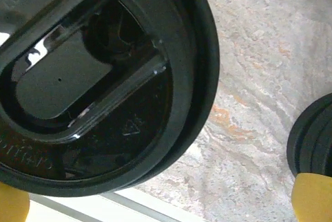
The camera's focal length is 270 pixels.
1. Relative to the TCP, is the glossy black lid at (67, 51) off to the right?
No
